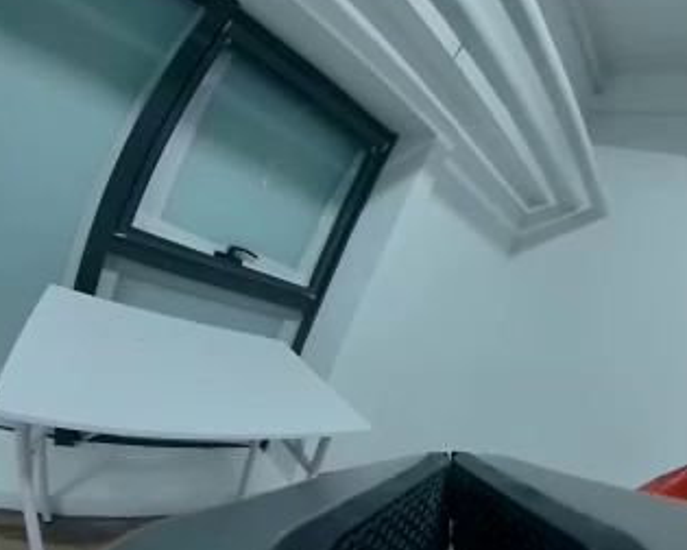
### Need to know how much deeper the spot at (531, 243) is than the point @ (683, 485). Give it in m. Reply in plain English.
1.70 m farther.

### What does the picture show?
It shows a white table by a dark-framed window in a pale room, seen at a tilt from above a dark gripper.

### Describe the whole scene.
A tilted view shows the corner of a pale-walled room with a white table beside a dark-framed window with frosted-looking glass. White pipes or ducting run along the upper part of the room. Dark gripper parts fill the bottom edge, and a bit of something red shows at the lower right.

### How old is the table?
I can't tell the table's age from a photo.

